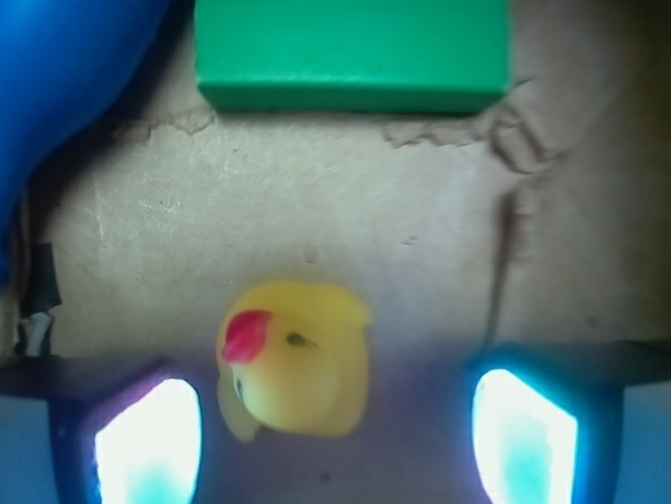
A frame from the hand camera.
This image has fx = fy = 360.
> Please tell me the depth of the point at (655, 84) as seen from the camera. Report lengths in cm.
9.2 centimeters
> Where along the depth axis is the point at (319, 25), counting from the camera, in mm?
72 millimeters
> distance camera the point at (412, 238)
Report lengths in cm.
8.7 centimeters
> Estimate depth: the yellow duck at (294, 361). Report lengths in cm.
7.8 centimeters
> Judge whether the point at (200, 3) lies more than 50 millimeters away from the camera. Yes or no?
yes
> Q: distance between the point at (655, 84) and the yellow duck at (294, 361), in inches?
4.8 inches
